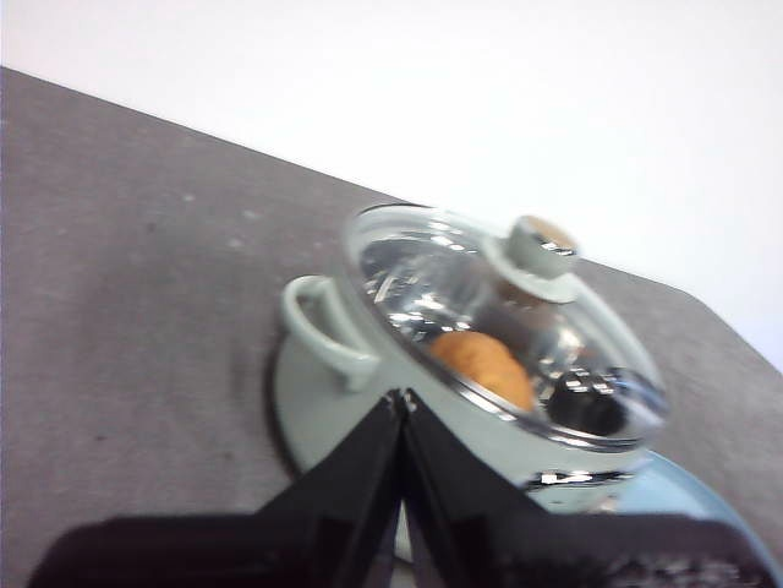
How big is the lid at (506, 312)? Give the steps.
True size ≈ 22.9 cm
Endpoints: (400, 206), (638, 444)
Apparent size = sqrt((638 - 400)^2 + (444 - 206)^2) = 337 px
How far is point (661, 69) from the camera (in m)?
0.833
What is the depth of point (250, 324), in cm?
45.7
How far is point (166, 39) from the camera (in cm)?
66.3
